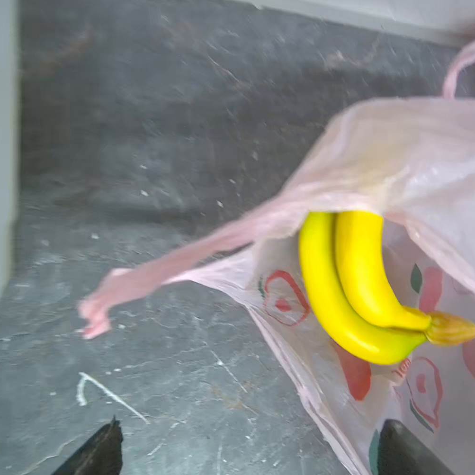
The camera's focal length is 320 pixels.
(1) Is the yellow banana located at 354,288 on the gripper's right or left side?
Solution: It's right for the yellow banana located at 354,288.
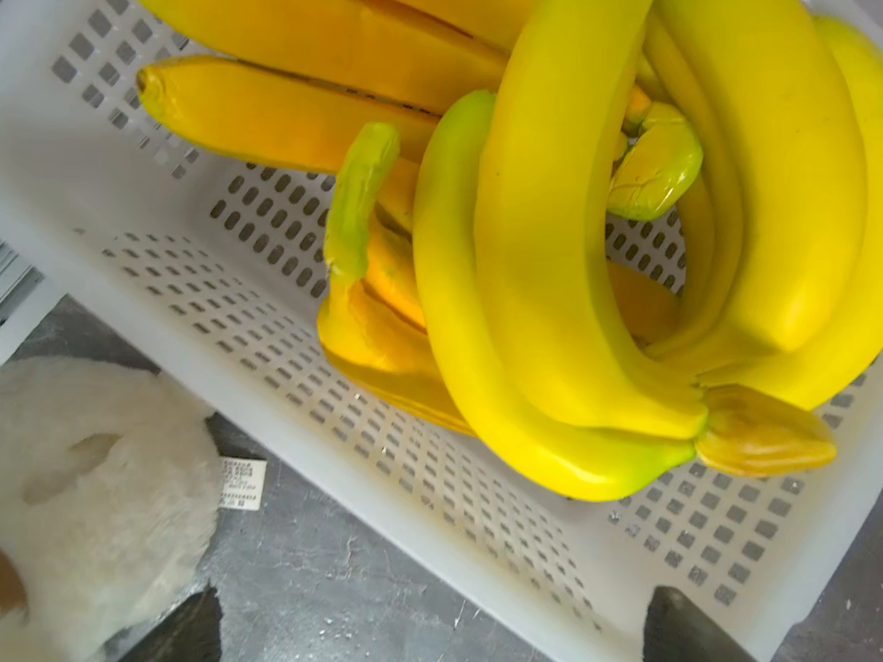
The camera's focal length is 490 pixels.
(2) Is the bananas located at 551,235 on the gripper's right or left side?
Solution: It's right for the bananas located at 551,235.
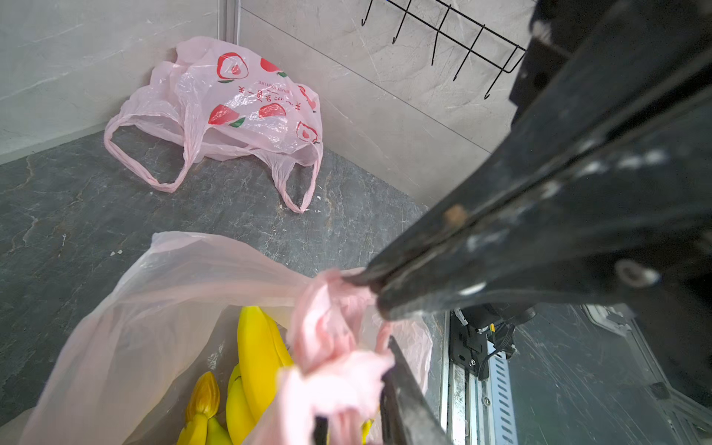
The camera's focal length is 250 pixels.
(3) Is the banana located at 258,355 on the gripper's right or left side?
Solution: It's left for the banana located at 258,355.
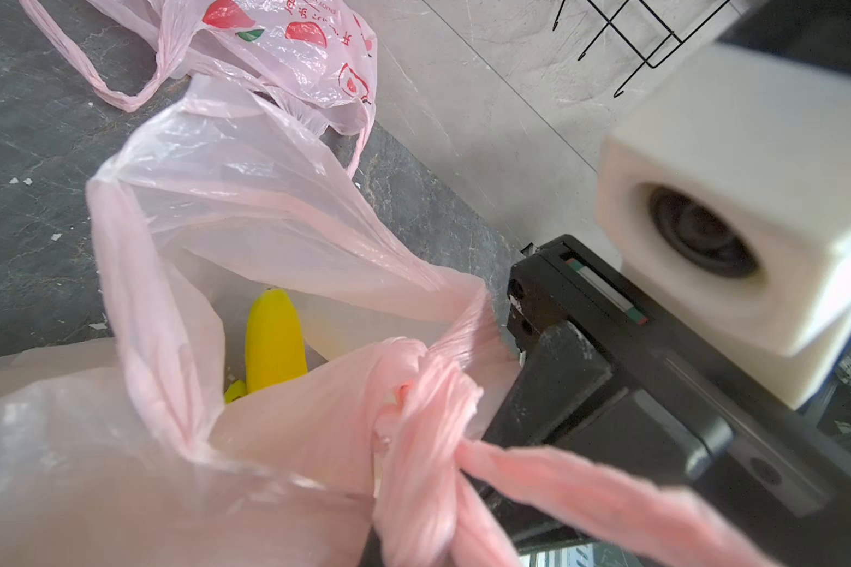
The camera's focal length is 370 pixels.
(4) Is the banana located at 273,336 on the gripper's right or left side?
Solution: It's left for the banana located at 273,336.
